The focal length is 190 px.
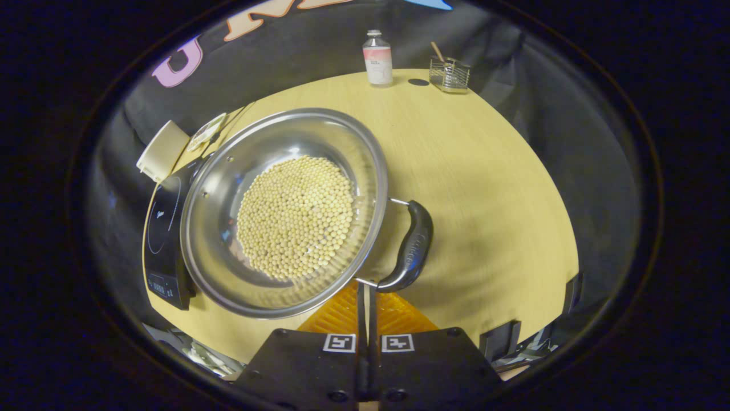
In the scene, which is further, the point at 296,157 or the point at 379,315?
the point at 296,157

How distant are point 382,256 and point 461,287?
99 millimetres

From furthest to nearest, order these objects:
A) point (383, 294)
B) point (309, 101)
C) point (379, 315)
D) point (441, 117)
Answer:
1. point (309, 101)
2. point (441, 117)
3. point (383, 294)
4. point (379, 315)

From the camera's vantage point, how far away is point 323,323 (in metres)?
0.081

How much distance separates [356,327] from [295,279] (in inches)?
5.26

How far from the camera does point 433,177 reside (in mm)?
228

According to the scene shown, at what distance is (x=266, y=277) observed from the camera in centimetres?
19.2

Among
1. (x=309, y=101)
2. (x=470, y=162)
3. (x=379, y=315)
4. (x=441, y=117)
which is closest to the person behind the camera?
(x=379, y=315)

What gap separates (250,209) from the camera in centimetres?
23.4

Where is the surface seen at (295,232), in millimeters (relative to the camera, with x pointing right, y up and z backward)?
(-87, -30, -213)

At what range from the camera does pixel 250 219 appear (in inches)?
9.00

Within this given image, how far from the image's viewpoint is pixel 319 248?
0.201 m

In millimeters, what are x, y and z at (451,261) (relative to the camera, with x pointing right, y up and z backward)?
(95, -64, -180)

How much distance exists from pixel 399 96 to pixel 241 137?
1.060 feet

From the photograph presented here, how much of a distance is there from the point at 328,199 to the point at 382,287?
140 mm

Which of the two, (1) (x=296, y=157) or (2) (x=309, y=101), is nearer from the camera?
(1) (x=296, y=157)

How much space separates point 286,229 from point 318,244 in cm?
5.1

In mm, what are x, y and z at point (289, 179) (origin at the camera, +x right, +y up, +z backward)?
(-109, 50, -244)

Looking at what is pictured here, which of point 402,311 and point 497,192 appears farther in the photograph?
point 497,192

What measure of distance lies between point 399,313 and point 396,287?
0.026m

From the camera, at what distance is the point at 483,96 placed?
1.551 feet

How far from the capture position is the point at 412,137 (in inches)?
10.34

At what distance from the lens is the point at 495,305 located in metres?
0.146
